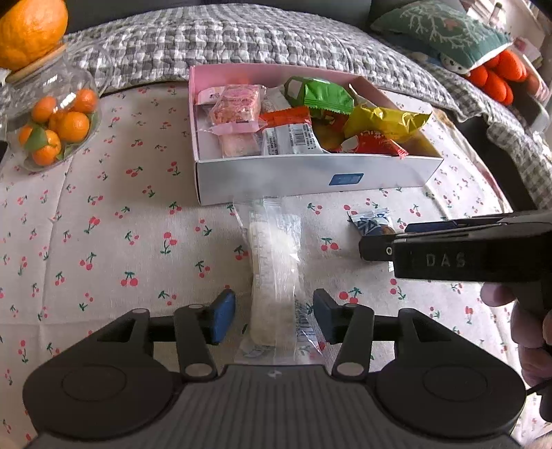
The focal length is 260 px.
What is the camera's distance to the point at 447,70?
0.507 metres

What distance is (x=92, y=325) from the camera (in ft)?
0.443

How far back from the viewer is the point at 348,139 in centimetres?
22.7

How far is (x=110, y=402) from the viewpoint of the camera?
0.135ft

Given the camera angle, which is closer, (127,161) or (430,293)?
(430,293)

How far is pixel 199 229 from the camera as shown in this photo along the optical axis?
0.618ft

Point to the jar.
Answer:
(51,117)

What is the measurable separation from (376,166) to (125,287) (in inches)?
8.73

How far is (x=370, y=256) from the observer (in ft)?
0.542

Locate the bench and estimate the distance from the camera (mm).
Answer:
[103,242], 170 mm

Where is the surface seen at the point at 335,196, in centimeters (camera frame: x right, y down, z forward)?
(5.5, -3.3, 22.1)

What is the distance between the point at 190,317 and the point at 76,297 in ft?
0.412

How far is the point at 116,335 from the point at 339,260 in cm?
15.5

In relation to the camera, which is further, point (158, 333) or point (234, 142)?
point (234, 142)

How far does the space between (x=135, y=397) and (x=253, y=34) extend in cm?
42.7

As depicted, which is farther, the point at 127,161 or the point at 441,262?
the point at 127,161

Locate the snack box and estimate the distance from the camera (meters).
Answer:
[310, 180], 0.203 meters

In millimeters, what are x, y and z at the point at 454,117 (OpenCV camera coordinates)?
(420, -272, 440)

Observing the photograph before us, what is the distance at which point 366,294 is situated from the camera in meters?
0.175

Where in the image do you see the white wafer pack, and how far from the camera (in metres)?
(274, 273), 0.150 metres

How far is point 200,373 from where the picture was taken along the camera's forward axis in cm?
5.8
